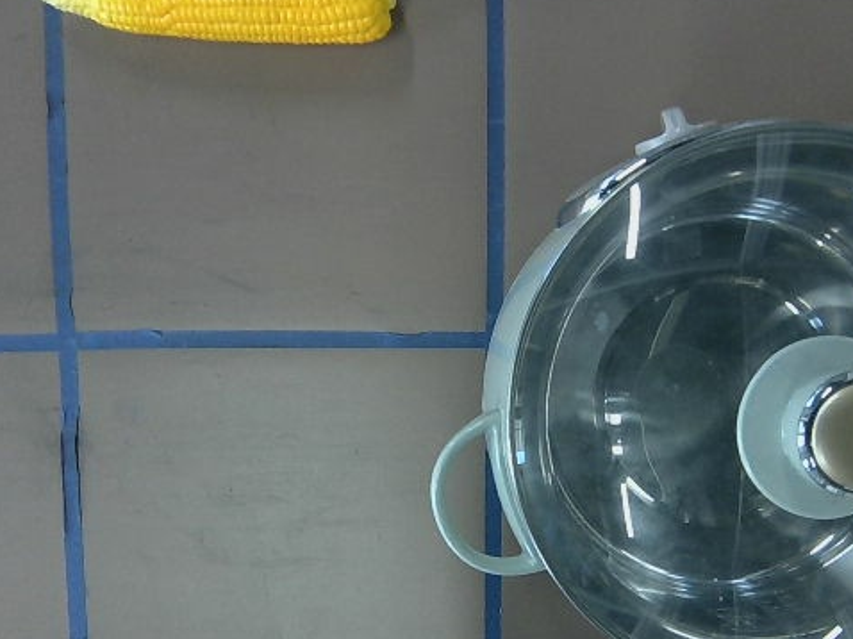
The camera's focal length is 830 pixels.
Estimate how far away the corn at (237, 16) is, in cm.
42.5
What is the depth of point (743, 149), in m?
0.342
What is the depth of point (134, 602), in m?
0.474
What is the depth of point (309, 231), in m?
0.460
